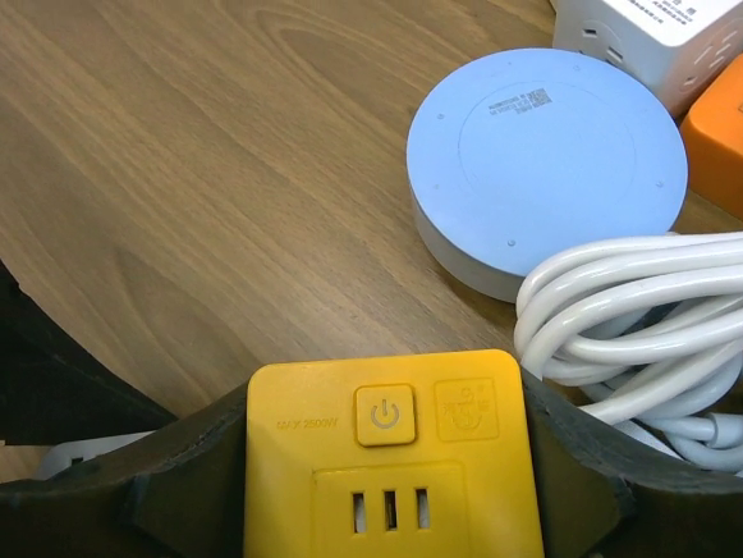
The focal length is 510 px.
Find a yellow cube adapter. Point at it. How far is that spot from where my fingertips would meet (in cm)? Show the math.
Where the fingertips would meet: pixel (393, 376), depth ≈ 14.9 cm
Yellow cube adapter: pixel (390, 504), depth ≈ 10.4 cm
Ahead = object depth - fingertip depth = 10.4 - 14.9 = -4.5 cm
Right of the fingertips ≈ 0.1 cm
Down from the fingertips ≈ 2.1 cm
Total distance = √(ahead² + right² + down²) = √((-4.5)² + 0.1² + 2.1²) = 5.0 cm
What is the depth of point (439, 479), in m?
0.104
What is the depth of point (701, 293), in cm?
12.9
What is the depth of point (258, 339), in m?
0.207
